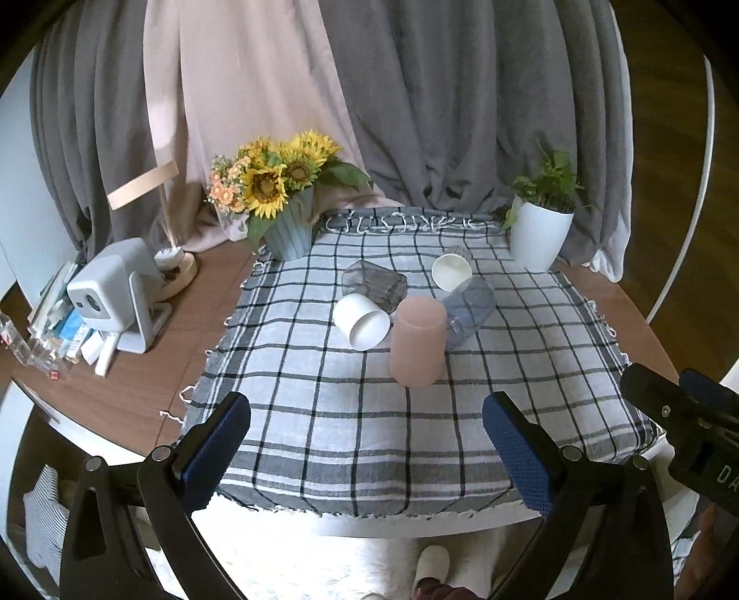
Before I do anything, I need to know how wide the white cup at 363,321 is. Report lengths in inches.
Approximately 2.3 in.
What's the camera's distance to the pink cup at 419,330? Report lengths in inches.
It's roughly 11.8 in from the lens.
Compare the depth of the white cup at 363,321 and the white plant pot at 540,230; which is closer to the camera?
It's the white cup.
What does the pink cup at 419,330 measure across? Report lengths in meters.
Just about 0.063 m.
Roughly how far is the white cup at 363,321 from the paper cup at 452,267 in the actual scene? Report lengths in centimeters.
19.8 cm
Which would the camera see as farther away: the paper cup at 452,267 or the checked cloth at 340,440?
The paper cup, by depth.
